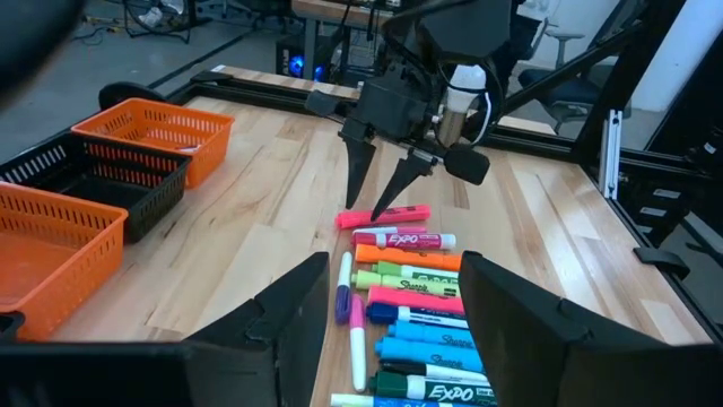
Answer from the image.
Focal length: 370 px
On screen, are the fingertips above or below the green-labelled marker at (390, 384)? above
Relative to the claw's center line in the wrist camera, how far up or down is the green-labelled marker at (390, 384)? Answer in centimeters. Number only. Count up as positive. -16.2
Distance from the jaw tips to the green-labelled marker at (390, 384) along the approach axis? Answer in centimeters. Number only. 11.3
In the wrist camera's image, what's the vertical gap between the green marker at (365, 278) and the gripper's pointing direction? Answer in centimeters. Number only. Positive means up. -13.1
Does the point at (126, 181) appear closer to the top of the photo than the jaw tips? yes
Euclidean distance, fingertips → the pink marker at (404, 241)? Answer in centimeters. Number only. 29.8
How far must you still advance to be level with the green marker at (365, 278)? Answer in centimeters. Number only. 21.3
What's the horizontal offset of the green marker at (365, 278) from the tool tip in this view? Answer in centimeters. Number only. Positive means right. -1.0
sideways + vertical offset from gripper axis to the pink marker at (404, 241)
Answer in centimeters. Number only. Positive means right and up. 3.4, -11.9
